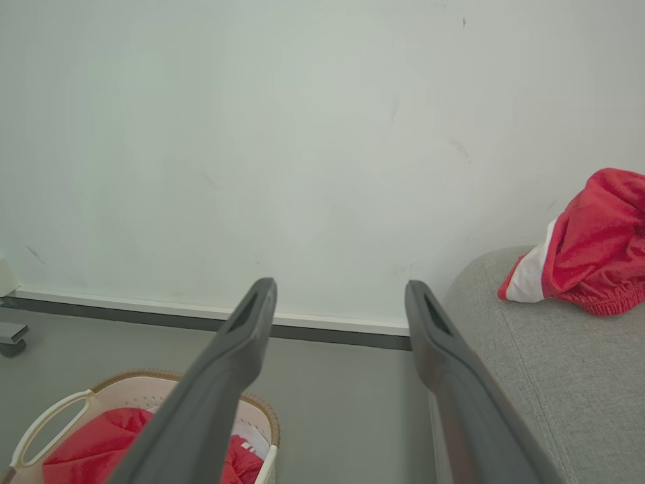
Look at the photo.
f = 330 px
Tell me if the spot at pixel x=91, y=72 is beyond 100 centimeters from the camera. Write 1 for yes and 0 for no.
0

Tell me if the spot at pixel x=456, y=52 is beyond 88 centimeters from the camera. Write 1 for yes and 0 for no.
0

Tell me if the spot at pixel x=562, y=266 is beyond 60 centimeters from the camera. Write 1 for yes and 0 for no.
0

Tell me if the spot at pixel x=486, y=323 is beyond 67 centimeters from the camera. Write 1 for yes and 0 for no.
0

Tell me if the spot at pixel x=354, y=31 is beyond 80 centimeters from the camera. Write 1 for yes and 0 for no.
0

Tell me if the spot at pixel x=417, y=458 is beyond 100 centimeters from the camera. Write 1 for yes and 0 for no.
0

